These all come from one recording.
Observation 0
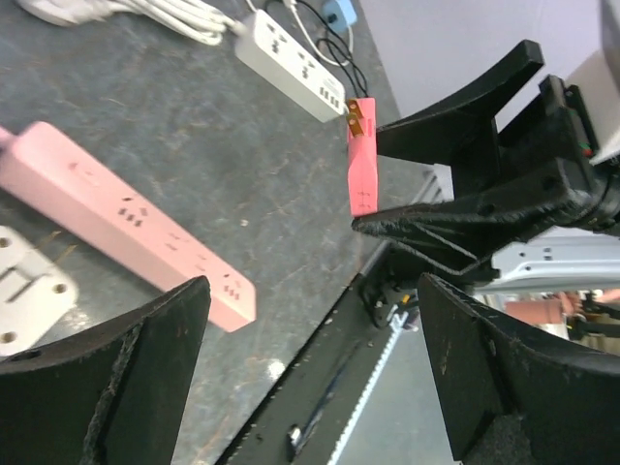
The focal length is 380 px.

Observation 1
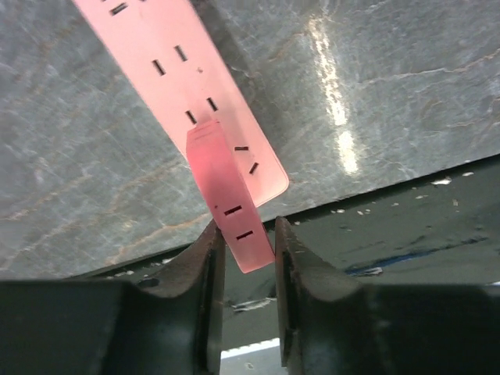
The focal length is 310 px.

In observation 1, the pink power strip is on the left.
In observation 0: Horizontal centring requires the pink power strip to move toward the right.
